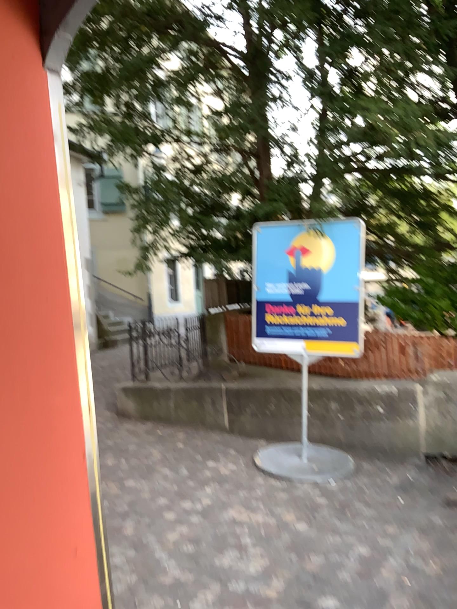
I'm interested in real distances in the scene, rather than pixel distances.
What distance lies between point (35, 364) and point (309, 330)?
159 inches

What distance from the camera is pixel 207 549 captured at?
3215 mm

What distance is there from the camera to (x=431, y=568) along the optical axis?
289cm

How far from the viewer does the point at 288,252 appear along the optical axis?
4.81 metres

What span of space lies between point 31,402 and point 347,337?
13.4 feet

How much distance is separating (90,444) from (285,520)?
3.04 meters

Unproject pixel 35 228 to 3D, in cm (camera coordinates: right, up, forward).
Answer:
(-34, 13, 89)

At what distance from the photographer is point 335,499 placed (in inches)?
159

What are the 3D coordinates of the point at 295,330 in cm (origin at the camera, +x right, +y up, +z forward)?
(62, -26, 482)

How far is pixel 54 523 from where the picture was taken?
0.89 metres

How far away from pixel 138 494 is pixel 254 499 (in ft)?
3.12

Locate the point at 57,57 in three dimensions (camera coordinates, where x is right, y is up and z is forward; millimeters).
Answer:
(-317, 453, 941)

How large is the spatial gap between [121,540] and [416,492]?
2.35 meters

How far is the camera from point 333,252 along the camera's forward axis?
15.4ft

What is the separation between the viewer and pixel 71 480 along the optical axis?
36.5 inches

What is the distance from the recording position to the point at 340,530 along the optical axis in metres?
3.45

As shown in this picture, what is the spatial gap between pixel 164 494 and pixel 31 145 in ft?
12.3

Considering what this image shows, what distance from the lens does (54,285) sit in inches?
36.1
